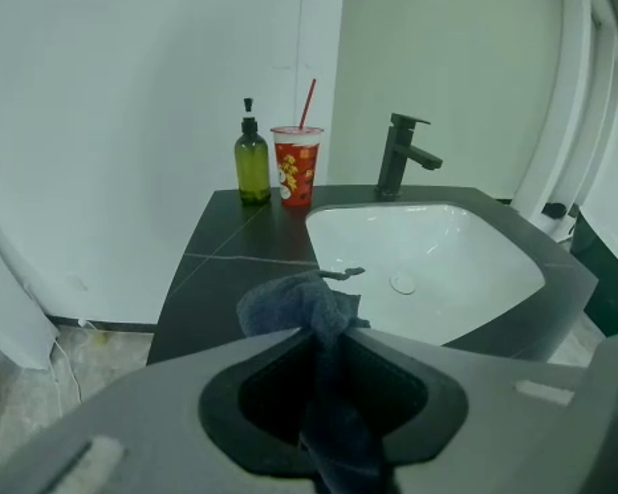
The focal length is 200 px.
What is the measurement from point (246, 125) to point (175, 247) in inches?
18.63

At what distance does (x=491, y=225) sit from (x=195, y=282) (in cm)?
57.6

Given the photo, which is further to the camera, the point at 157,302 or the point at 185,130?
the point at 157,302

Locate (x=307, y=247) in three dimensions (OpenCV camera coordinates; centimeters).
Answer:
(-0.3, 0.1, 27.5)

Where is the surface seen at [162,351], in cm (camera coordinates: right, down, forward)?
(-13.7, 9.8, 15.5)

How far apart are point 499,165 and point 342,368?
1.424 meters

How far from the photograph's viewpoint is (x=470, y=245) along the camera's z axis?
37.3cm

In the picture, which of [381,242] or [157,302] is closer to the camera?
[381,242]

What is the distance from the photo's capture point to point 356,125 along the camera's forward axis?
62.5 centimetres

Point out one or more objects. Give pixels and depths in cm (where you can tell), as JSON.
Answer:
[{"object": "dark blue-grey cloth", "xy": [285, 303]}, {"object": "green soap bottle", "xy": [251, 161], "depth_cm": 31.3}, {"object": "black faucet", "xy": [401, 156], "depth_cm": 36.3}, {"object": "straw", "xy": [308, 104]}]

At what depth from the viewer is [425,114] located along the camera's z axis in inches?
24.28

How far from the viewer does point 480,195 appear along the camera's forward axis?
0.476 metres

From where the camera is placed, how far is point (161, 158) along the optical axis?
1.327ft

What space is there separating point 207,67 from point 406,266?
0.622 meters

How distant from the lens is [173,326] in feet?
0.576

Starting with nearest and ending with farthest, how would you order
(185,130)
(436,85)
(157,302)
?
(185,130), (436,85), (157,302)

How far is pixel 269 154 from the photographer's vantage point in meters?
0.456

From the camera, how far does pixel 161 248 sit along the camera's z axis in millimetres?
563
